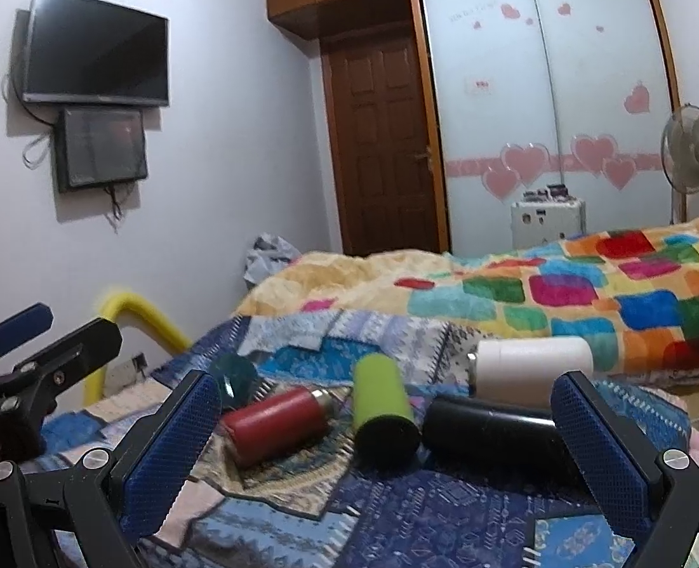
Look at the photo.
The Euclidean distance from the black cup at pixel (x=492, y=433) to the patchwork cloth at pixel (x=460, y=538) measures 99 mm.
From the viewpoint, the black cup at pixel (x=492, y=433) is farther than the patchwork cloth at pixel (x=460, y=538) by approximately 56 mm.
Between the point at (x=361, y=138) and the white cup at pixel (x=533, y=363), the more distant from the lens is the point at (x=361, y=138).
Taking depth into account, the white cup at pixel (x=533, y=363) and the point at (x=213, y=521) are 357 mm apart.
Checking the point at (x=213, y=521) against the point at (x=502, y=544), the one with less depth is the point at (x=502, y=544).
